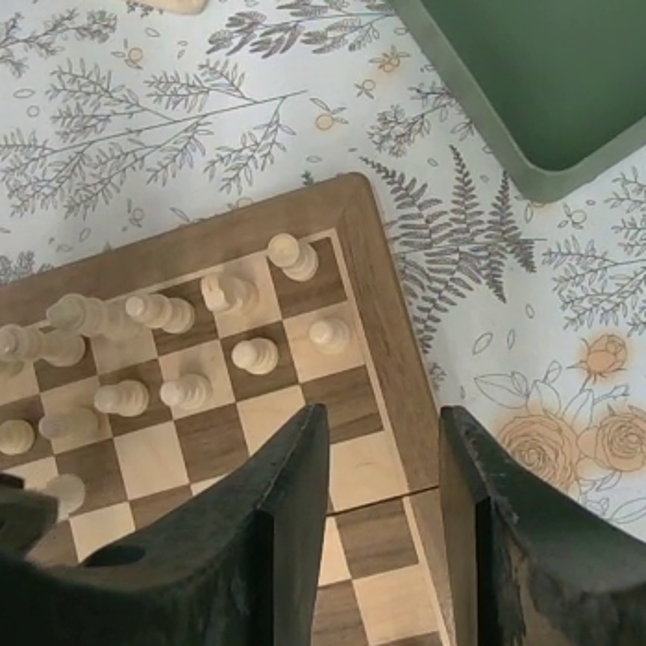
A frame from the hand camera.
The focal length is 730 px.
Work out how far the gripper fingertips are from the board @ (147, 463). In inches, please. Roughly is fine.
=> about 8 in
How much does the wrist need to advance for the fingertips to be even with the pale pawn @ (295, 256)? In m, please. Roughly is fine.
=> about 0.13 m
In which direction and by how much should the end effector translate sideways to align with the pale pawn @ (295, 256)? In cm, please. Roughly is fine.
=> left: 3 cm
